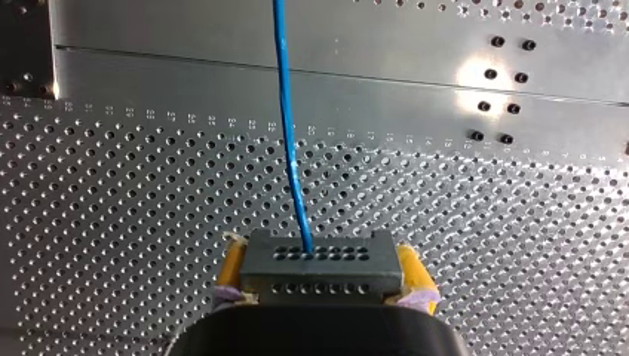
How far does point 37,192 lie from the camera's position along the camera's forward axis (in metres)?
0.47

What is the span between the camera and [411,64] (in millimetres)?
429

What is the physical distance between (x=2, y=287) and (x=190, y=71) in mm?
328

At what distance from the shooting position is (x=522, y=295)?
50.9 cm

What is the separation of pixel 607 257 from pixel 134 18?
548 mm

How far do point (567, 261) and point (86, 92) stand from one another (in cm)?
53.3

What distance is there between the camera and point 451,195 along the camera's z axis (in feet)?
1.54

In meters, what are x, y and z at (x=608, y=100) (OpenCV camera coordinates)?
(0.288, -0.089, 0.441)

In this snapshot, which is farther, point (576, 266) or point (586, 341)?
point (586, 341)

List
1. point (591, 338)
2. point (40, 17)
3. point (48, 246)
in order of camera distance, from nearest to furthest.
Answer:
point (40, 17) < point (48, 246) < point (591, 338)

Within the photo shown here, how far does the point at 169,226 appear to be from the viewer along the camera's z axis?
1.571 feet

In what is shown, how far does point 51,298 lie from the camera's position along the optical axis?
0.51 meters

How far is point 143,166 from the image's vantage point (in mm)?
463

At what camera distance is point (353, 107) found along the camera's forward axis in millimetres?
441

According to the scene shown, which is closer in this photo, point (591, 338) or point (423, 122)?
point (423, 122)

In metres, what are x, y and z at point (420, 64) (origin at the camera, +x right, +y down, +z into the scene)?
(0.100, -0.121, 0.429)

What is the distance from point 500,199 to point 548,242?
0.08 meters
